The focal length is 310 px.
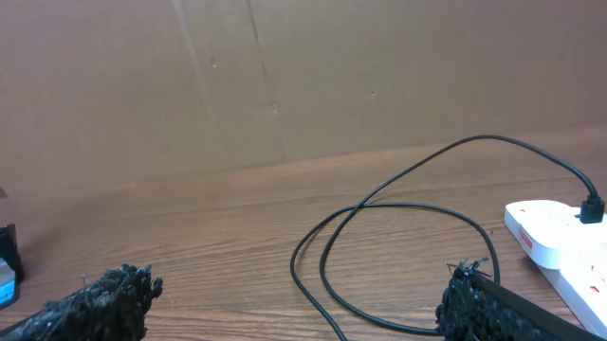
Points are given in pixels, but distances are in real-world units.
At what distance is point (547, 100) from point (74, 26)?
904mm

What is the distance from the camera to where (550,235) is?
26.2 cm

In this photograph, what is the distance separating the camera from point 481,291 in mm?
78

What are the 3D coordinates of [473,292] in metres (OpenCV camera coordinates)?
(0.046, 0.033, 0.082)

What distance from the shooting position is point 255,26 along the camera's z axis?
0.56m

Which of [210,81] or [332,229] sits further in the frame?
[210,81]

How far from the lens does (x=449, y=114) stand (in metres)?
0.57

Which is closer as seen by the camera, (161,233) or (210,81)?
(161,233)

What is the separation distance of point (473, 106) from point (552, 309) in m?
0.39

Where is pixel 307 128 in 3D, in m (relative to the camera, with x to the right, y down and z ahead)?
(0.014, -0.082, 0.623)

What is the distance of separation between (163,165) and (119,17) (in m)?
0.31

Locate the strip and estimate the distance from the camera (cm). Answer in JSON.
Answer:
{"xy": [560, 236], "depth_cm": 25.8}

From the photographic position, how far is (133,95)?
65.5 cm

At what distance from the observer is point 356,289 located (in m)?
0.32

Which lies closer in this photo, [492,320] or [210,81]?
[492,320]

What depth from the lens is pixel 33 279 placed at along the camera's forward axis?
46.3cm

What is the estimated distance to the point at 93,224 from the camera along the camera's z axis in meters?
0.59

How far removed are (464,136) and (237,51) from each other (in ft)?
1.50
